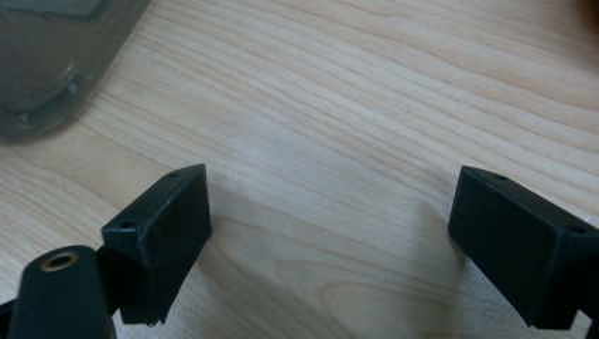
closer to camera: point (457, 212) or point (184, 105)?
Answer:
point (457, 212)
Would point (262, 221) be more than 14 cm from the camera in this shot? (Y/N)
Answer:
N.
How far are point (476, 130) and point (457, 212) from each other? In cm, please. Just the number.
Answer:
4.6
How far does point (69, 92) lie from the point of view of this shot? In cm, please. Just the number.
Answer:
12.8
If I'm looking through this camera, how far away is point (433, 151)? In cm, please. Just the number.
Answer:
11.5
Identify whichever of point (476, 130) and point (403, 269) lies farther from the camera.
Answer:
point (476, 130)
